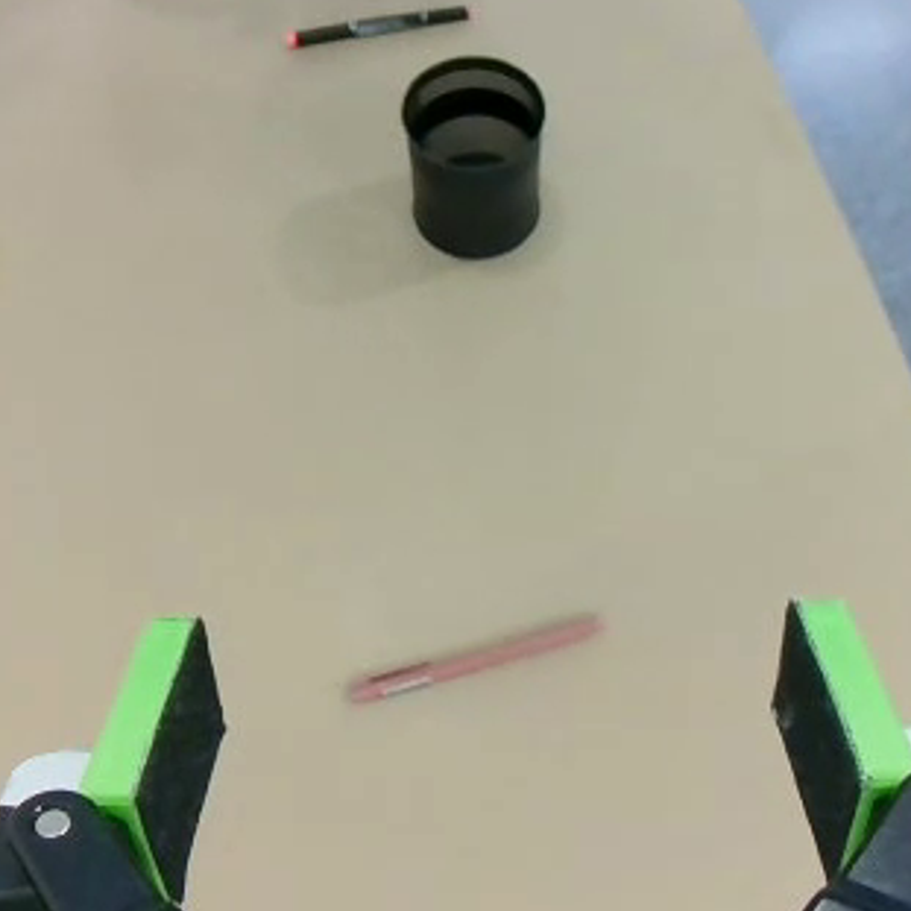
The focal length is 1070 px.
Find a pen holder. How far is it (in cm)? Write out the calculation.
Position in the image: (470, 109)
Edges: (473, 57), (473, 256)
Apparent span = 256 - 57 = 199 px
Physical span ≈ 12.2 cm
Distance = focal length · physical span / apparent span = 1070 · 12.2 / 199 = 65.6 cm
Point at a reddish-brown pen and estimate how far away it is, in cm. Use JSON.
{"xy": [569, 631], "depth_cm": 55.7}
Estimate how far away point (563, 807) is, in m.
0.516
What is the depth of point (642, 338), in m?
0.640
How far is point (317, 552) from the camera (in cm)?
58.2
